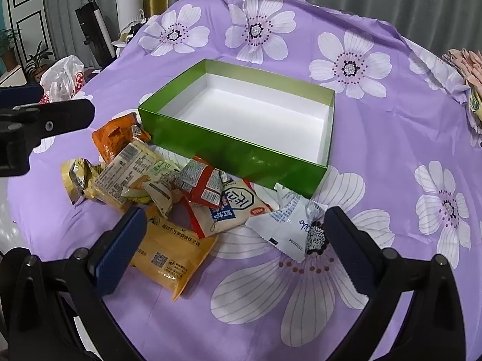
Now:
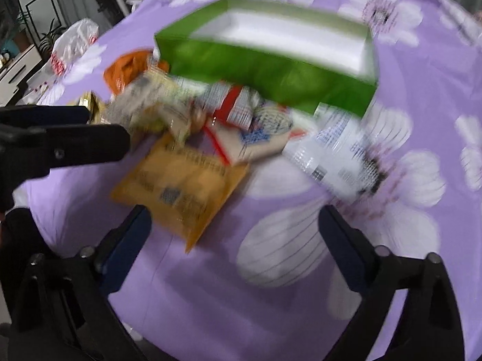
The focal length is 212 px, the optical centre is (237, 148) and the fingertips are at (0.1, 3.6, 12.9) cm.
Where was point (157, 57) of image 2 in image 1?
[140, 123]
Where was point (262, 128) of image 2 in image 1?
[229, 204]
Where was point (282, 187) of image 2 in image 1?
[245, 251]
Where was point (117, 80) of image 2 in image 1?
[105, 146]
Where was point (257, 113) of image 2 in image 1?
[225, 191]
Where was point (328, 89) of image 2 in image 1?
[287, 168]
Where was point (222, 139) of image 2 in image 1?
[197, 214]
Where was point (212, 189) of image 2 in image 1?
[190, 255]
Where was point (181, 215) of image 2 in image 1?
[169, 274]
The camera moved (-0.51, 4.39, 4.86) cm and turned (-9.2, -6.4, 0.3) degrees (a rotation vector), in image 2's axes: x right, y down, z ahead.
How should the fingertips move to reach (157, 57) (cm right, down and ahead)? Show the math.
In image 1: (140, 123)
Lens distortion: too large to triangulate
Estimated depth ~ 26.5 cm
Right of the camera ~ -11.4 cm
Down from the camera ~ -12.9 cm
Offset = (right, down, depth) - fingertips = (-11.4, -12.9, 26.5) - (0.1, 3.6, 12.9) = (-11.5, -16.5, 13.6) cm
Would the fingertips close on that exact spot? no
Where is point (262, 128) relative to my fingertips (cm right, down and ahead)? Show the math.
In image 1: (229, 204)
Lens distortion: small
Corrected for the turn = (229, 204) rotated by (9.2, 6.4, -0.3) degrees = (253, 169)
Parallax in y = 169 - 128 = 41 px
Pixels from centre = 169 - 148 = 21 px
Depth = (focal length * move down - pixels from centre * move ahead) / parallax = (212 * 4.39 - 21 * 4.86) / 41 = (930.68 - 102.06) / 41 = 828.62 / 41 = 20.2 cm
Right of the camera = (x - centre x) * depth / focal length = (262 - 237) * 20.2 / 212 = 2.4 cm
Down from the camera = (y - centre y) * depth / focal length = (128 - 148) * 20.2 / 212 = -1.9 cm
Offset = (right, down, depth) - fingertips = (2.4, -1.9, 20.2) - (0.1, 3.6, 12.9) = (2.3, -5.5, 7.3) cm
Would the fingertips close on that exact spot? no
